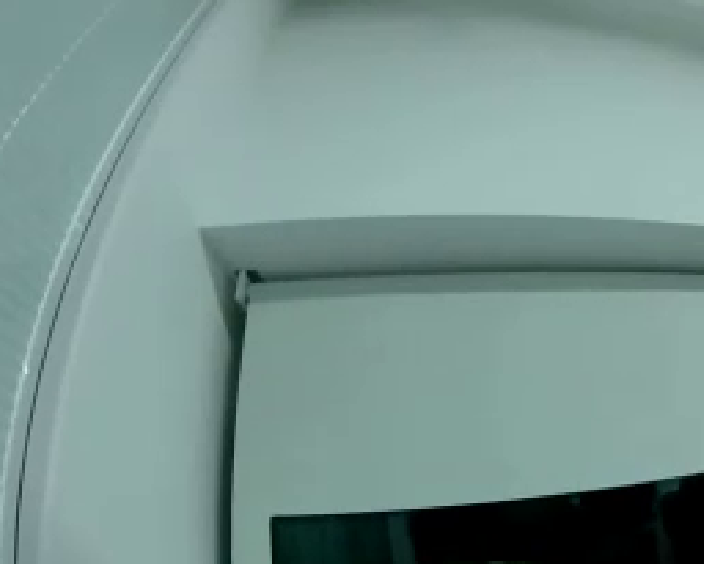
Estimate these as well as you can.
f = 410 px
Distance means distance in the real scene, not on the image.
point-to-point distance the spot at pixel x=257, y=400–the spot at pixel x=86, y=414: 355 millimeters.
point-to-point distance the spot at pixel x=213, y=306–the spot at pixel x=353, y=56: 830 millimeters.
point-to-point distance the spot at pixel x=658, y=262–the spot at pixel x=433, y=59: 858 millimeters.
